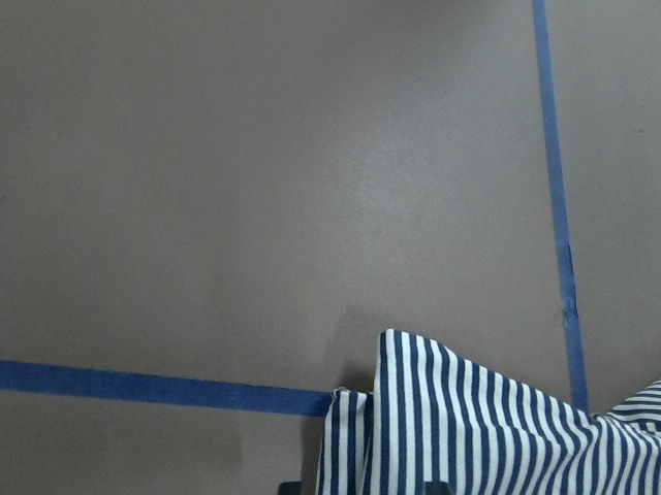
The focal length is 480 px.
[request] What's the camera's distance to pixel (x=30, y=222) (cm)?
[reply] 18.6 cm
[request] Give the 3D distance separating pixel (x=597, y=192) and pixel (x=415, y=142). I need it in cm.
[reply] 11.7 cm
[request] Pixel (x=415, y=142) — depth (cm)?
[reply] 25.2 cm
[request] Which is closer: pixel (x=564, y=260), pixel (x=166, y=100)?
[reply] pixel (x=166, y=100)
